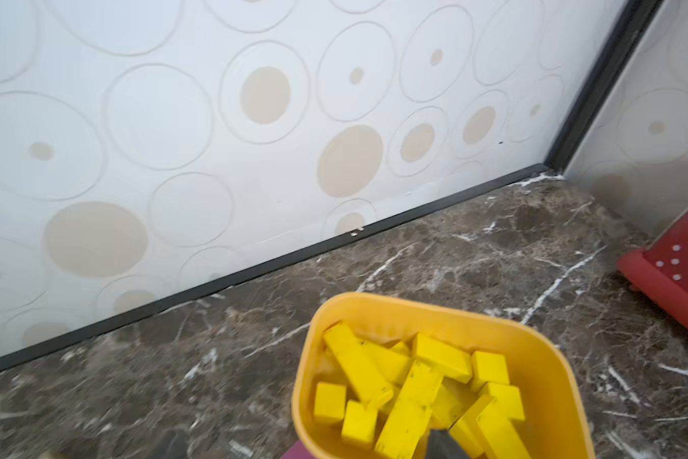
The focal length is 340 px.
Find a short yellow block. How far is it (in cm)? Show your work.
Pixel: (437, 353)
Edges: (413, 346), (471, 371)
Size in the image = √((471 − 413)² + (371 − 346)²) = 63 px
Physical size ≈ 6.4 cm
Distance from the camera = focal length × physical size / size in the image = 340 × 6.4 / 63 = 34.5 cm
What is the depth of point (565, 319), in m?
0.419
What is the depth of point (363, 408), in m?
0.333
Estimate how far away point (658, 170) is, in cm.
52.5
